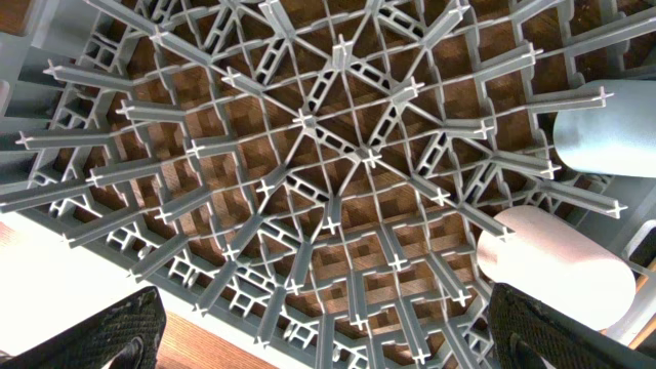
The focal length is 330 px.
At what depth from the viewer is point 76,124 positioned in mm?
298

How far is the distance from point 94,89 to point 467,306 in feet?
1.325

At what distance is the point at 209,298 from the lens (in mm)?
263

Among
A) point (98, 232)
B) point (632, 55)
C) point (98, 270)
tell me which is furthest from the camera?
point (98, 270)

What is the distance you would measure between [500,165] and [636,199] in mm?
102

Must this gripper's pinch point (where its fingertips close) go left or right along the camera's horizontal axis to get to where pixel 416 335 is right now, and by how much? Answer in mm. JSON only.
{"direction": "right", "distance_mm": 70}

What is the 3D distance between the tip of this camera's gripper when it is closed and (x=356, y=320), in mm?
182

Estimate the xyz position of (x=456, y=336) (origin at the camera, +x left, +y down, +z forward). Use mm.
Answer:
(-119, 141, 307)

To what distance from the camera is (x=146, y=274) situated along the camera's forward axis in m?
0.245

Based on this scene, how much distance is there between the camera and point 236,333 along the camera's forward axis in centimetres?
31.5

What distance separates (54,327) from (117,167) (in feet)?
0.733

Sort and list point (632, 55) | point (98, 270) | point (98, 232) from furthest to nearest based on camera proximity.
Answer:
point (98, 270) > point (632, 55) > point (98, 232)

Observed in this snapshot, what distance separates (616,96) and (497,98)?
0.084 meters

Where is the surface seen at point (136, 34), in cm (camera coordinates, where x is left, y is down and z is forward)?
(16.7, -13.1, 28.6)

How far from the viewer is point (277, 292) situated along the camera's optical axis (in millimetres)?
314

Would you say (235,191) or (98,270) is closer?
(235,191)

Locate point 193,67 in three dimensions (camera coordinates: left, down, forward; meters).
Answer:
(0.120, -0.104, 0.294)

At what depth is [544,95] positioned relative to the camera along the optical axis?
270 mm

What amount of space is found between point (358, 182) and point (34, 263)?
34.4cm

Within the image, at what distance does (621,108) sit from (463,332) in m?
0.229

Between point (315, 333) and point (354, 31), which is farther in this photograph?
point (315, 333)

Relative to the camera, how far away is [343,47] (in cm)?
20.7

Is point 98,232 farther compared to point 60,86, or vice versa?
point 60,86

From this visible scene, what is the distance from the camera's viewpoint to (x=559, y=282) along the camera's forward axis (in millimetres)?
217

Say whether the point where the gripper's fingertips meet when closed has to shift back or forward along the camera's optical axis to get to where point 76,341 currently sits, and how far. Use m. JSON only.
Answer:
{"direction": "back", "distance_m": 0.031}

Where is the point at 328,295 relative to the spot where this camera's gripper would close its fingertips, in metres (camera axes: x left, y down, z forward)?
(-0.001, 0.075, 0.231)

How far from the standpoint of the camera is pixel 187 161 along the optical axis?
311mm
